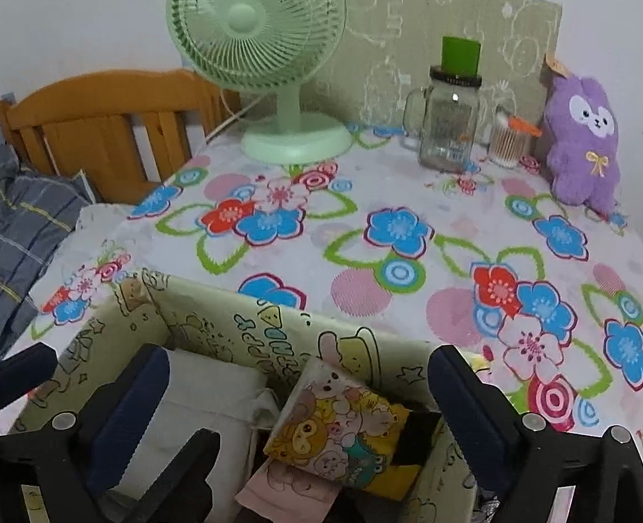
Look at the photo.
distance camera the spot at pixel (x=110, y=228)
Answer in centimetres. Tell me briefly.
50.1 cm from the camera.

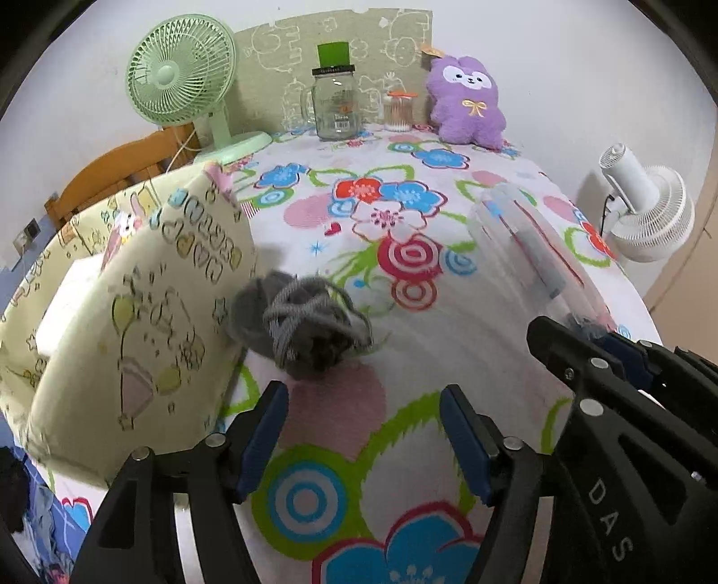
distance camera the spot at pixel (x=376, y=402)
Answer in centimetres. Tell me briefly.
13.4 cm from the camera.

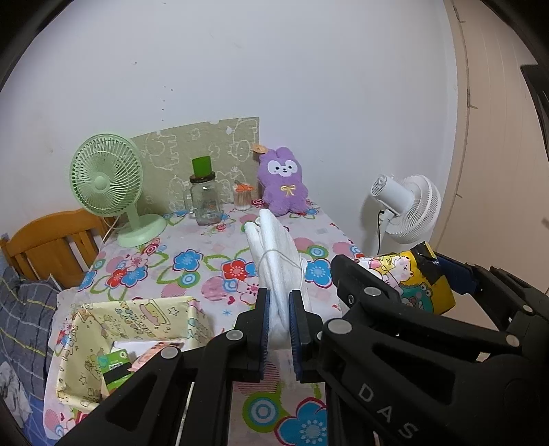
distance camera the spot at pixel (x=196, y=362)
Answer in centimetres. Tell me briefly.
6.1 cm from the camera.

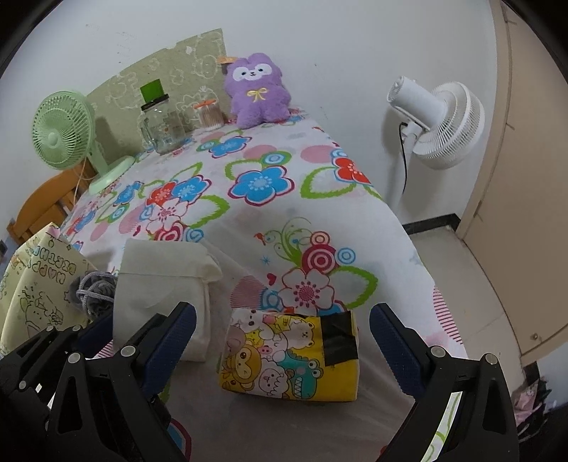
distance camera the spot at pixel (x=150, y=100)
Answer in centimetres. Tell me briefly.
34.9 cm from the camera.

